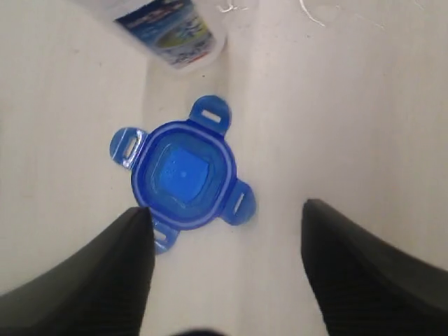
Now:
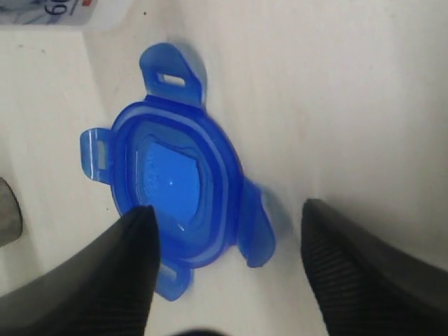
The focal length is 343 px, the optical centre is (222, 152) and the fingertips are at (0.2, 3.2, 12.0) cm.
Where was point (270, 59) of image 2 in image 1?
[271, 122]
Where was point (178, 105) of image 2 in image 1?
[209, 130]
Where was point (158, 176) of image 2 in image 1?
[175, 169]
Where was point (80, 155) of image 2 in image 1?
[110, 143]
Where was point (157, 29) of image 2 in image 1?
[210, 87]
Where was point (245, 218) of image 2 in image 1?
[233, 200]
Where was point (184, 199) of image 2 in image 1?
[190, 186]
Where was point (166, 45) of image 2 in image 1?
[218, 98]
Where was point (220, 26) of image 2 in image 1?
[249, 99]
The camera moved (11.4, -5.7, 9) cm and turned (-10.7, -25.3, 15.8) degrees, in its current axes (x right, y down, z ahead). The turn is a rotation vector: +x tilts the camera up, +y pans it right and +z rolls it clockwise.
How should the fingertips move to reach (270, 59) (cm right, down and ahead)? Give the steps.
Same point in image 1: (271, 122)
Lens distortion: small
With the camera's turn undone = (271, 122) rotated by (10.7, 25.3, -15.8) degrees = (429, 4)
Disparity in x = 429 - 270 = 159 px
Pixels from centre = 429 - 222 = 207 px
Depth = (focal length * move right - pixels from centre * move ahead) / disparity = (343 * 11.4 - 207 * 9) / 159 = (3910.2 - 1863) / 159 = 2047.2 / 159 = 12.9 cm
Right of the camera = (x - centre x) * depth / focal length = (270 - 222) * 12.9 / 343 = 1.8 cm
Down from the camera = (y - centre y) * depth / focal length = (59 - 152) * 12.9 / 343 = -3.5 cm
Offset = (right, down, depth) - fingertips = (1.8, -3.5, 12.9) - (0.2, 3.2, 12.0) = (1.6, -6.7, 0.9) cm
Between the fingers? no
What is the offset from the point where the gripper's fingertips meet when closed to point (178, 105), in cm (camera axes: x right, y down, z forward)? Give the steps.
Same point in image 1: (209, 130)
Lens distortion: small
With the camera's turn undone = (209, 130) rotated by (10.7, 25.3, -15.8) degrees = (353, 42)
Disparity in x = 353 - 178 = 175 px
Pixels from centre = 353 - 222 = 131 px
Depth = (focal length * move right - pixels from centre * move ahead) / disparity = (343 * 11.4 - 131 * 9) / 175 = (3910.2 - 1179) / 175 = 2731.2 / 175 = 15.6 cm
Right of the camera = (x - centre x) * depth / focal length = (178 - 222) * 15.6 / 343 = -2.0 cm
Down from the camera = (y - centre y) * depth / focal length = (105 - 152) * 15.6 / 343 = -2.1 cm
Offset = (right, down, depth) - fingertips = (-2.0, -2.1, 15.6) - (0.2, 3.2, 12.0) = (-2.2, -5.3, 3.6) cm
Between the fingers? no
